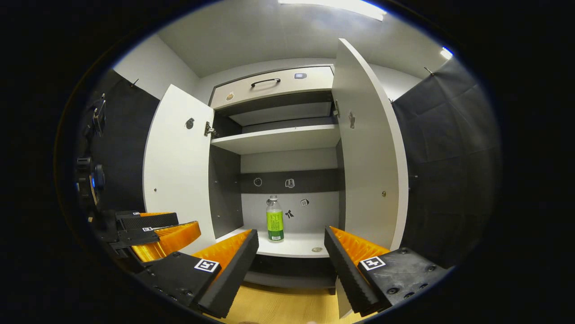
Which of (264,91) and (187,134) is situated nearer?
(187,134)

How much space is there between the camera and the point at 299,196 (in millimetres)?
619

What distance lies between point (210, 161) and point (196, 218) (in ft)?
0.78

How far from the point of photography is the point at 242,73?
133.4 centimetres

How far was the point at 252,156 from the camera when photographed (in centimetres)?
69.2

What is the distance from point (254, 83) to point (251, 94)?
5.6cm

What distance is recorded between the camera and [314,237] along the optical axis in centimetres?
50.9

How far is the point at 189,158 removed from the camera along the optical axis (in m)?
0.38

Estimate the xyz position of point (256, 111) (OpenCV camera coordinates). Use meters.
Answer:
(-0.139, -0.269, 0.582)

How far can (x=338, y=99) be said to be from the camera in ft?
1.18

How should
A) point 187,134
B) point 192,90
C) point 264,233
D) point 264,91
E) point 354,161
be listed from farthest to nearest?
point 192,90
point 264,233
point 264,91
point 187,134
point 354,161

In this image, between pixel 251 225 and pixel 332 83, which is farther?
pixel 251 225

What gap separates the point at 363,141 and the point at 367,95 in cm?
9.3

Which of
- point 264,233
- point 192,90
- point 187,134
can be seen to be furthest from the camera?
point 192,90

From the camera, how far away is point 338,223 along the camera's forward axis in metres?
0.56

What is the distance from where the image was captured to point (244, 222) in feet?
2.14

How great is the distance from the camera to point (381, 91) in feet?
0.46

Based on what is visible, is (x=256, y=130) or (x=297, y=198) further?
(x=256, y=130)

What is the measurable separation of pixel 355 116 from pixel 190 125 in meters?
0.47

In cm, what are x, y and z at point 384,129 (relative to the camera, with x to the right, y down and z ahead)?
(12.2, -5.2, 14.9)

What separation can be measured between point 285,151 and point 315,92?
327 mm

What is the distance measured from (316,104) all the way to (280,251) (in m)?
0.63

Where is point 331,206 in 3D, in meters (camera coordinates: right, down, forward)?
(0.186, 0.200, 0.585)
